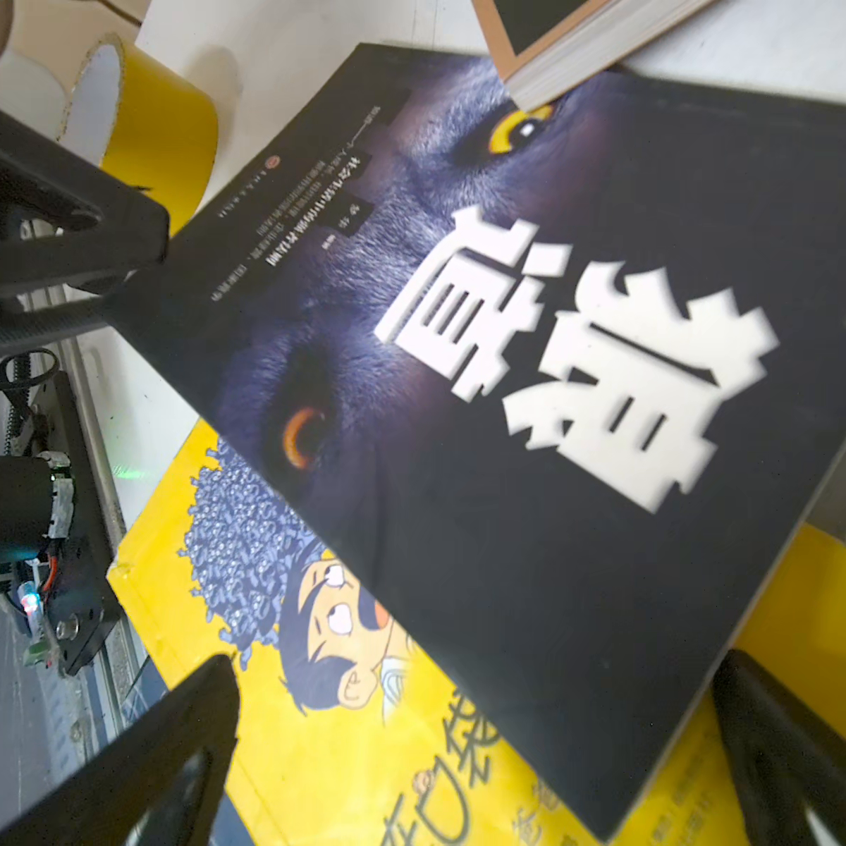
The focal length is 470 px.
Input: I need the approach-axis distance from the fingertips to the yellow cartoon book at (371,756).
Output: 1 cm.
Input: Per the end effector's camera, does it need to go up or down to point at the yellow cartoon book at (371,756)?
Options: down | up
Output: down
